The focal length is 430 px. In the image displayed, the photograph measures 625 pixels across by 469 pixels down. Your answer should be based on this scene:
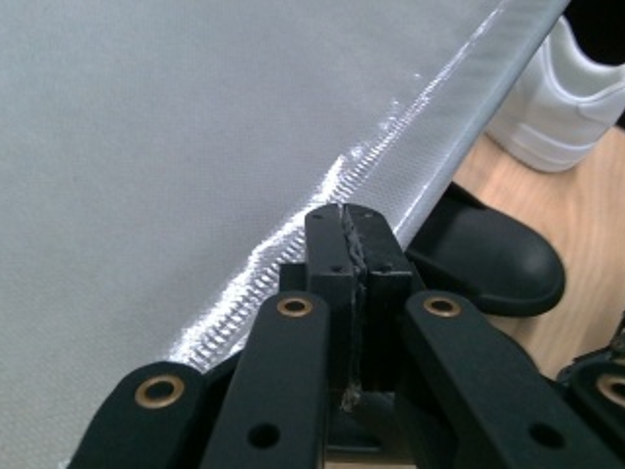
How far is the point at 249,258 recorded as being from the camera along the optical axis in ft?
0.431

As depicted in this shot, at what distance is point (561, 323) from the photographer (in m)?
0.354

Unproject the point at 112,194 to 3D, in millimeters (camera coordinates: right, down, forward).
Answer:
(-66, -13, 138)

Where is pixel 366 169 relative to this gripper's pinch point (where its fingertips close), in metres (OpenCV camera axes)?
(0.014, -0.026, 0.047)

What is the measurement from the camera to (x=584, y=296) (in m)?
0.372

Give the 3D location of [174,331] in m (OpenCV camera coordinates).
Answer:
(-0.037, 0.026, 0.111)

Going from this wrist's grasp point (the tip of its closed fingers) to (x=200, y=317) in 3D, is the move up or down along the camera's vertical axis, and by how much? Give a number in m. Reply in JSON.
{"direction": "down", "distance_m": 0.021}

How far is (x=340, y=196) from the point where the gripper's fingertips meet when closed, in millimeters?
40

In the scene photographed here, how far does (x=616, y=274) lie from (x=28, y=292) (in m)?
0.450

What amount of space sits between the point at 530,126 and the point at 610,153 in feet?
0.455

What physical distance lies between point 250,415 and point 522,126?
43.5cm

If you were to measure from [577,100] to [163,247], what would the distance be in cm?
38.5

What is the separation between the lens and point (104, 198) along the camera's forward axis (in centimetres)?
13.6

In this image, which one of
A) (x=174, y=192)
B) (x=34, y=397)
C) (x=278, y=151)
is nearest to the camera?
(x=34, y=397)

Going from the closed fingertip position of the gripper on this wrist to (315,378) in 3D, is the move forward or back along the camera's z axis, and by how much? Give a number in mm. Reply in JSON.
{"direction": "back", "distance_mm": 53}

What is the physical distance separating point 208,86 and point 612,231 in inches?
16.39

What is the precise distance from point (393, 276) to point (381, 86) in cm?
12.9

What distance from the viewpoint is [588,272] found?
1.266ft

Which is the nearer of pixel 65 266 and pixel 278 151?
pixel 65 266

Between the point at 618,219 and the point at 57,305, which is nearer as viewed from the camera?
the point at 57,305

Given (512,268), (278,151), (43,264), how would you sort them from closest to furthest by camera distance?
(43,264) < (278,151) < (512,268)

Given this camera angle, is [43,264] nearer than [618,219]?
Yes

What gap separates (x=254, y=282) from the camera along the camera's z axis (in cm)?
12.4

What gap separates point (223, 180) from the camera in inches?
5.99

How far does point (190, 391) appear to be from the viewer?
5.9 centimetres

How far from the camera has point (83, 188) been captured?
137 millimetres

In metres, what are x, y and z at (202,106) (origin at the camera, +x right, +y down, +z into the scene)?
(-0.044, -0.051, 0.168)
